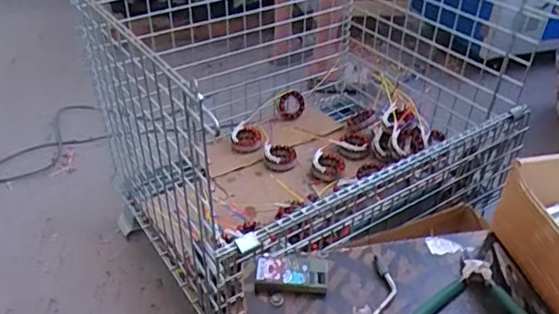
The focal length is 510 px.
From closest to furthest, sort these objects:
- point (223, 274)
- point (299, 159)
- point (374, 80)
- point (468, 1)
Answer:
point (223, 274) → point (468, 1) → point (299, 159) → point (374, 80)

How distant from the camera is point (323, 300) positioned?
45.8 centimetres

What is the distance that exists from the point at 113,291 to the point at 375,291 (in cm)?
85.6

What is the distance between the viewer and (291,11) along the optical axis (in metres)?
1.390

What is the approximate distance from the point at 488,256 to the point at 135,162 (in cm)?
88.4

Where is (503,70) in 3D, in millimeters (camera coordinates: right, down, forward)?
(500, -193, 1128)

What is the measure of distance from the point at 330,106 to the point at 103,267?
83.9 centimetres

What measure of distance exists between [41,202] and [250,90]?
0.705 meters

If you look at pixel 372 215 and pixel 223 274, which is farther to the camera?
pixel 372 215

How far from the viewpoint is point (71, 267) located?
4.033 feet

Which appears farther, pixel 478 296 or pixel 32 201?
pixel 32 201

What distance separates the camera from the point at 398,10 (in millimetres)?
1417

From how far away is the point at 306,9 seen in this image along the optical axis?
141.8 centimetres

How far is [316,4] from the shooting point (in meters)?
1.423

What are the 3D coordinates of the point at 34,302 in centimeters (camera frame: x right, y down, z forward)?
(-55.8, 33.1, 115.1)

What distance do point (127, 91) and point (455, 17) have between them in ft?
2.486

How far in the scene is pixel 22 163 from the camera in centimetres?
162.8

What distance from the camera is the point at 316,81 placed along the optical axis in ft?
5.273

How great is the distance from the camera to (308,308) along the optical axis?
45.5 cm

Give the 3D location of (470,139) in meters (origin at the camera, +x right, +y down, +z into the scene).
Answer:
(0.388, -0.035, 1.027)

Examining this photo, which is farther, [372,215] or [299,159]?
[299,159]

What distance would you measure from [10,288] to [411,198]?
37.38 inches

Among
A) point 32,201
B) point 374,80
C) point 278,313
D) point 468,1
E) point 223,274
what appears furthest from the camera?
point 374,80
